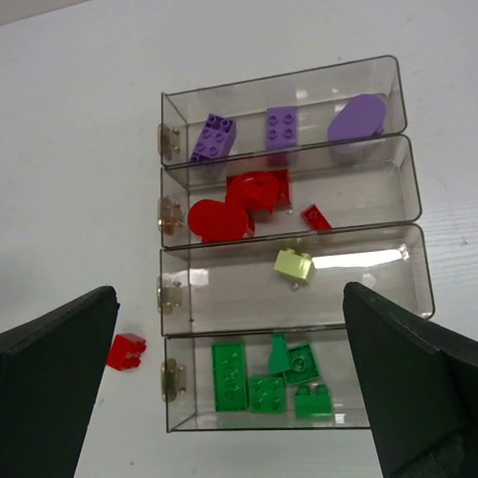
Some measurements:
From the camera's view, is it untrue that the gold latch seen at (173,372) is not to the right of the yellow-green lego seen at (295,266)?
No.
Imagine a barrier running down the left edge of the frame. Which would be nearer to it sideways, the yellow-green lego seen at (295,266) or the gold latch?
The gold latch.
